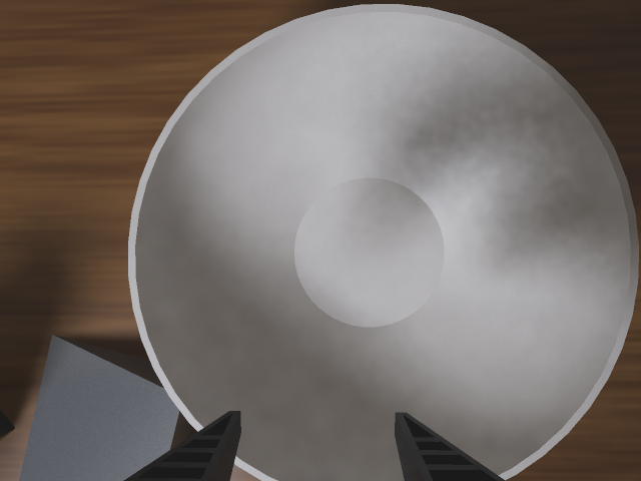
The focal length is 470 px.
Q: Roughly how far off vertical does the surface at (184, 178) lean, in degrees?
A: ~32 deg.
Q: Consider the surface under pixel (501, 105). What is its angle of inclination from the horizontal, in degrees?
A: ~50 deg.
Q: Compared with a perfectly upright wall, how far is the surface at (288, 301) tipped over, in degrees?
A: ~63 deg.
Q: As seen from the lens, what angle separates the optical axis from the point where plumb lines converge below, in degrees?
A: ~4 deg.
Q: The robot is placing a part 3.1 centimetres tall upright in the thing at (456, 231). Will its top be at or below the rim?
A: Yes.
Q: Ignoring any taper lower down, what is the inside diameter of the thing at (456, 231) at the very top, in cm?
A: ~18.2 centimetres.
